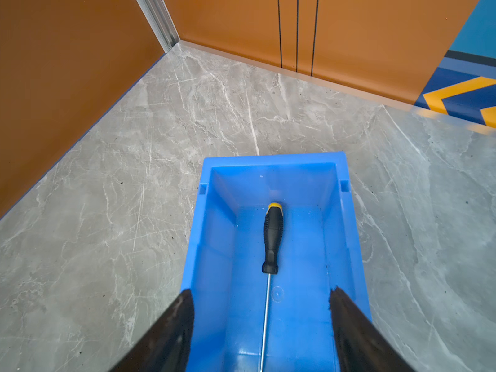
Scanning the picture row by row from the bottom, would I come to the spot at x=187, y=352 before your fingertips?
Yes
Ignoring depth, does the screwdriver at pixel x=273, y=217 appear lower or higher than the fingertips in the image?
Higher
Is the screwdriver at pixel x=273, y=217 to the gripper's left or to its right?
Right
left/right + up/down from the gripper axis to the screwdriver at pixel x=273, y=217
Right by 1.8 centimeters, down by 8.2 centimeters
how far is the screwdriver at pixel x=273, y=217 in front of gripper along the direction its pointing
~17.0 centimeters
